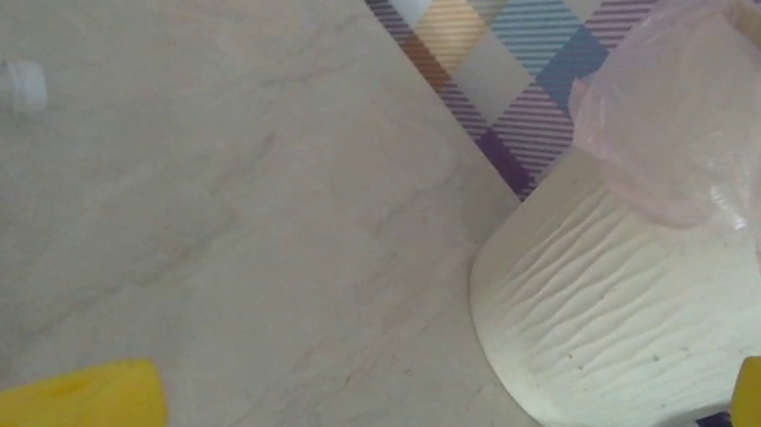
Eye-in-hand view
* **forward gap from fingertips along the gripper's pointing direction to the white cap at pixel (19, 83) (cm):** 27.2
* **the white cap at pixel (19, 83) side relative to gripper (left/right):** left
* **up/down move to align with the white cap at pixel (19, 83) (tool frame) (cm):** 3.0 down
